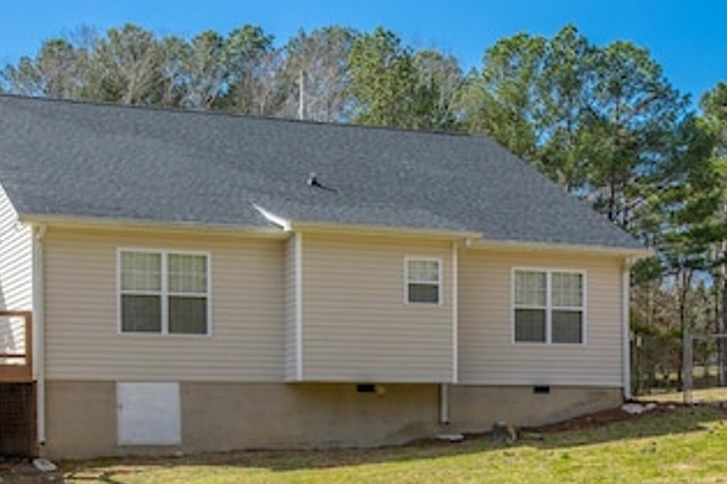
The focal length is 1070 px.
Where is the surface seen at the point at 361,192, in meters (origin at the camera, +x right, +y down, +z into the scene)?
(-0.06, -0.83, 18.54)

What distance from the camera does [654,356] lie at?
35.3 m

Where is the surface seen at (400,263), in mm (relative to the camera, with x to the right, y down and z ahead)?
(562, 354, 17039)

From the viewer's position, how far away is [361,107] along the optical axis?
36.5 meters

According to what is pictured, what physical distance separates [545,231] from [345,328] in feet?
14.3

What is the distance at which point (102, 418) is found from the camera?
1533 centimetres

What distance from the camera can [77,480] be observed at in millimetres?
13156

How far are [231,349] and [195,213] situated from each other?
217 cm

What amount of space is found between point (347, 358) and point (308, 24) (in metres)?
26.7

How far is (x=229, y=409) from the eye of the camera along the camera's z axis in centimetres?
1621

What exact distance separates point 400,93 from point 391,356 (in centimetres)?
1737

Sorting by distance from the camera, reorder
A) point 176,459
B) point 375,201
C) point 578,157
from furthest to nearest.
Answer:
1. point 578,157
2. point 375,201
3. point 176,459

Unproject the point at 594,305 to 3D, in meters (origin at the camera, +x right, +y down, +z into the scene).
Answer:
(3.96, 1.13, 19.20)

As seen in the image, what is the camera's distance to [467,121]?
36.2 m

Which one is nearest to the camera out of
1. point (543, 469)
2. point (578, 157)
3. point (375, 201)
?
point (543, 469)

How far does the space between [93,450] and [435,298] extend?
5.88 m

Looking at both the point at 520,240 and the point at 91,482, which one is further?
the point at 520,240

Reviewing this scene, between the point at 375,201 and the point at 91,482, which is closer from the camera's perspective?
the point at 91,482

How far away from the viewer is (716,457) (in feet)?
40.1

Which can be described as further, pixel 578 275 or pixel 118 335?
pixel 578 275

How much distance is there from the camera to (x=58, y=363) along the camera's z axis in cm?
1509

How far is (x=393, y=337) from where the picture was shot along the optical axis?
16.8 meters

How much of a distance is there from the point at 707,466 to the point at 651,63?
2780cm
